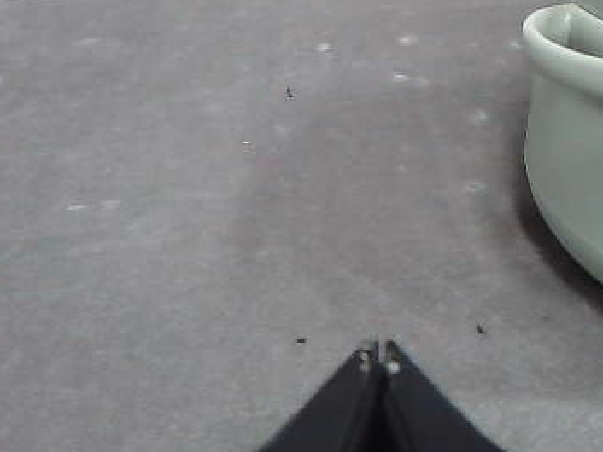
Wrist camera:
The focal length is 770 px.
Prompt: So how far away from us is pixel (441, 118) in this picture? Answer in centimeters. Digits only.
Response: 46.0

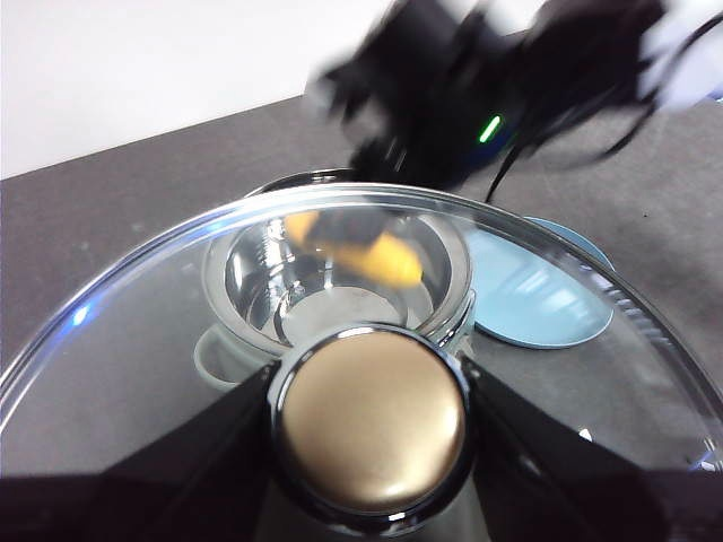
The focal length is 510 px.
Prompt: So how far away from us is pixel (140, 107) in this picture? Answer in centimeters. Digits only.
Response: 76.6

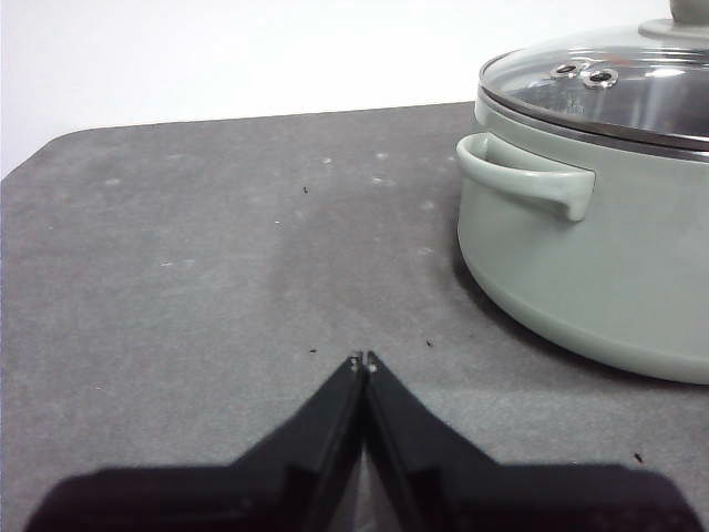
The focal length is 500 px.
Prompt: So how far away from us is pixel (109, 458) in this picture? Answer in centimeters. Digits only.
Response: 24.9

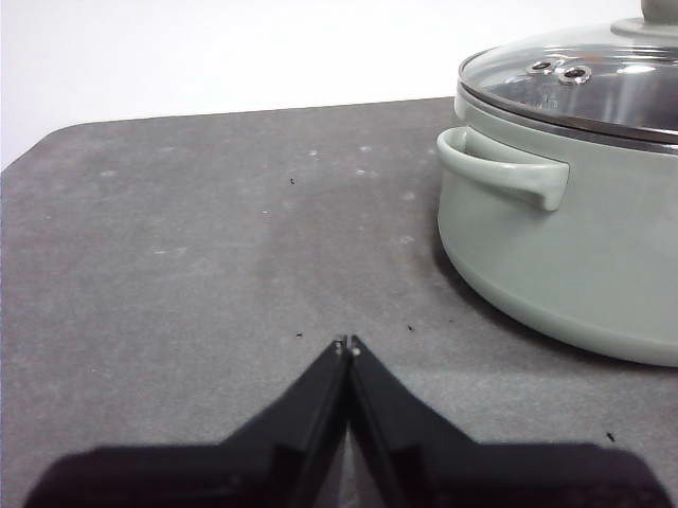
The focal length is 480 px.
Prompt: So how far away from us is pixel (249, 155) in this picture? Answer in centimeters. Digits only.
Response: 57.4

